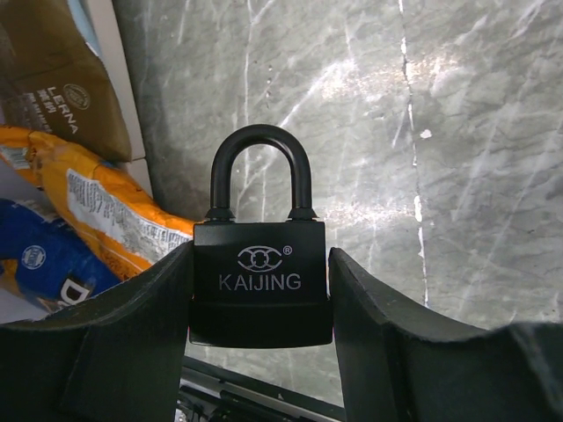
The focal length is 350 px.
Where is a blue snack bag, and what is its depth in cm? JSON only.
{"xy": [49, 267], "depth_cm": 42.0}
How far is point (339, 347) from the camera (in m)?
0.12
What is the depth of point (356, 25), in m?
0.23
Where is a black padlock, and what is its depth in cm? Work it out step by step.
Pixel: (260, 298)
Opposite edges: (260, 125), (260, 347)
Apparent size = 347 − 125 = 222 px
True size ≈ 8.9 cm
Depth = focal length × true size / apparent size = 350 × 8.9 / 222 = 14.0 cm
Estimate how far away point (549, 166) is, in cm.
19.3
